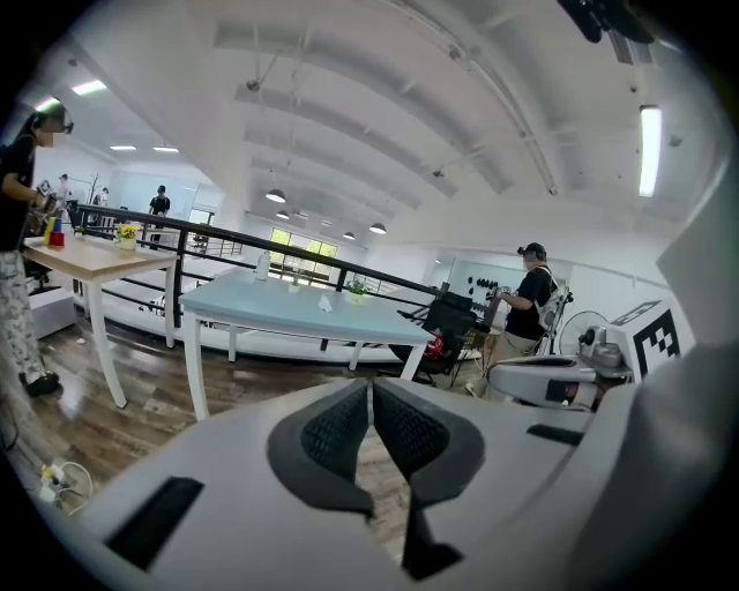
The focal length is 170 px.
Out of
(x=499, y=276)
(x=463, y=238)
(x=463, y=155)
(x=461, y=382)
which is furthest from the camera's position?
(x=499, y=276)

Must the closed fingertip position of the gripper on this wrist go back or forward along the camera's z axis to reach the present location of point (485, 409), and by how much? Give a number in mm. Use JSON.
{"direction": "back", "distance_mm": 55}

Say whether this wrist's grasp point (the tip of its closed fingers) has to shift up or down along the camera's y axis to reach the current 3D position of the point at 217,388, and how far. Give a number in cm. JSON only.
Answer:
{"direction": "down", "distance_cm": 56.9}

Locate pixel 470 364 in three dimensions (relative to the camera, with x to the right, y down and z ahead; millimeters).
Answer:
(1679, 1171, 2609)

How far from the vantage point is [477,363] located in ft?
8.71

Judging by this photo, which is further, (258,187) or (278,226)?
(278,226)

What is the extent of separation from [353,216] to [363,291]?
6.14 metres

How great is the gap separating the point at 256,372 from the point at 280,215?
6.18 meters

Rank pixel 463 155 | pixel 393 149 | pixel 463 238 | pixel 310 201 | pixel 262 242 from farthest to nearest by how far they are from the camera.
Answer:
1. pixel 310 201
2. pixel 463 238
3. pixel 393 149
4. pixel 463 155
5. pixel 262 242

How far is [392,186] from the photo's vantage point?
447.2 cm

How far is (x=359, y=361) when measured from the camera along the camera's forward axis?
67.58 inches

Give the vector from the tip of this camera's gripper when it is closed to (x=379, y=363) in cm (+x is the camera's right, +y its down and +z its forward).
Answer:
(8.4, 68.9, 171.9)

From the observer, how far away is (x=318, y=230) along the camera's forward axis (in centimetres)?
644.7

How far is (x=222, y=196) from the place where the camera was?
382.3cm

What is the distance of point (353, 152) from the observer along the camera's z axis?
3.45 meters

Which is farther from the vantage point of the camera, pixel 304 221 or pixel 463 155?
pixel 304 221

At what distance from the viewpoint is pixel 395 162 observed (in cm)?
355.0

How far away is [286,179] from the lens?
4.55 metres

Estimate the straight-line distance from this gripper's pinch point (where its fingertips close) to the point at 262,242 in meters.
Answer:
1.46

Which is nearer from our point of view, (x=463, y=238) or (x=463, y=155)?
(x=463, y=155)

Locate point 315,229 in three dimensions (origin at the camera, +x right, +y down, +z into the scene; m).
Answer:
(-2.135, -2.561, 6.396)

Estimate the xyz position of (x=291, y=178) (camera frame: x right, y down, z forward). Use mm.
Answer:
(-2421, -3572, 4507)

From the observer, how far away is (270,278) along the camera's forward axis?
113.2cm

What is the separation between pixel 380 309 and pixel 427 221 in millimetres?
4683

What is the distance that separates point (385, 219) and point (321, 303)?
6322mm

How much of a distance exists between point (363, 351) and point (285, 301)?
1.29m

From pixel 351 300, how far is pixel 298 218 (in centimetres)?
622.1
